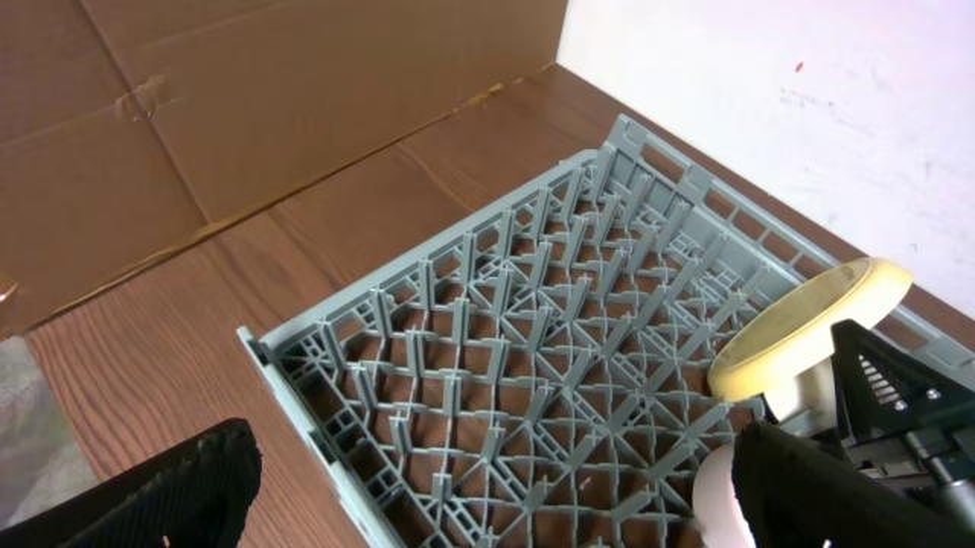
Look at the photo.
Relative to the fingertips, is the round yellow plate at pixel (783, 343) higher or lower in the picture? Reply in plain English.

The round yellow plate at pixel (783, 343) is higher in the picture.

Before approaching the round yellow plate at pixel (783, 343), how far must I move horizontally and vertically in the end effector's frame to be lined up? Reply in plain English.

To center the round yellow plate at pixel (783, 343) on the tool axis, the gripper moves 0.226 meters to the right and 0.142 meters down.

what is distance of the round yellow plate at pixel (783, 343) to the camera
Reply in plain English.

The round yellow plate appears at a camera distance of 0.379 meters.

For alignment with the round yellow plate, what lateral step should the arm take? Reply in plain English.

The lateral shift required before the jaws line up with the round yellow plate is 0.226 meters to the right.

